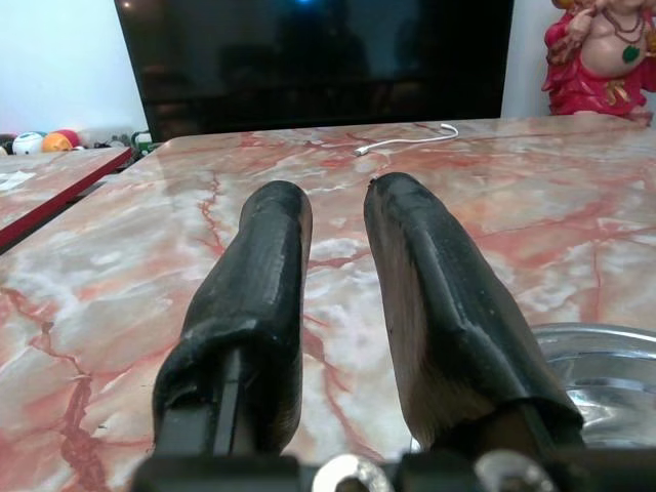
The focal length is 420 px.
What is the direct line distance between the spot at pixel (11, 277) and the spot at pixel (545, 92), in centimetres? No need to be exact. approx. 131 centimetres
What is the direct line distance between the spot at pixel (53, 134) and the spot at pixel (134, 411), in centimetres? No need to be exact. approx. 123 centimetres
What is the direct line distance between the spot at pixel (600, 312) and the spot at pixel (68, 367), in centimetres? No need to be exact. approx. 37 centimetres
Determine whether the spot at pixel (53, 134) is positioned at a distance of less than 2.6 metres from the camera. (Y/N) Y
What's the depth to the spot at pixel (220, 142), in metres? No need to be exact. approx. 0.85 metres
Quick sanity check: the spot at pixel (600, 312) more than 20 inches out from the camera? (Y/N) N
